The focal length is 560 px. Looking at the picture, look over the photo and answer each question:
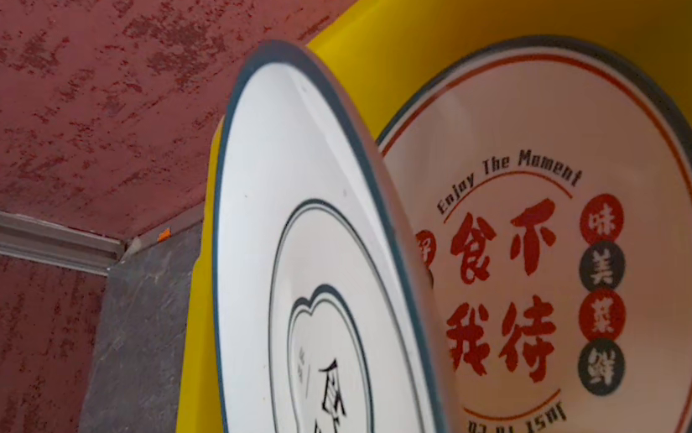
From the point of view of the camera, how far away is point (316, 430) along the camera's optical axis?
0.562 ft

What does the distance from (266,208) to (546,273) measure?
10.6cm

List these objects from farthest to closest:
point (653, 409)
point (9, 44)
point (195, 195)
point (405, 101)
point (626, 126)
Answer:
point (195, 195), point (9, 44), point (405, 101), point (626, 126), point (653, 409)

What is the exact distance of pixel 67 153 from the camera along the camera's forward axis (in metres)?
0.56

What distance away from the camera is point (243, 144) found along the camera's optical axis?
191 millimetres

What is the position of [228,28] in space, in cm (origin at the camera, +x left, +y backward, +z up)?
(6.7, -37.7, 10.7)

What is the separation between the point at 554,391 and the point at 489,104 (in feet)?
0.39

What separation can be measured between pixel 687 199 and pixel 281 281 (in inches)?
5.07

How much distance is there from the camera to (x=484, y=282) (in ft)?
0.76

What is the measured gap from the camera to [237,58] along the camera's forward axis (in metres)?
0.40

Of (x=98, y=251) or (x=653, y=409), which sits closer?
(x=653, y=409)

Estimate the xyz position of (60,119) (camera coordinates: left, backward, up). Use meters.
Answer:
(0.216, -0.505, 0.069)

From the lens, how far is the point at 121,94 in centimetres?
45.9

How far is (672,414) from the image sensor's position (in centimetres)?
14.5

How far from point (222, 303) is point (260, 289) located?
31 mm

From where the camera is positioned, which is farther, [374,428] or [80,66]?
[80,66]

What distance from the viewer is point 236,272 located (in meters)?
0.22

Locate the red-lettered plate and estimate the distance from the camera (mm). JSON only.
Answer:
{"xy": [546, 297], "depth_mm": 206}
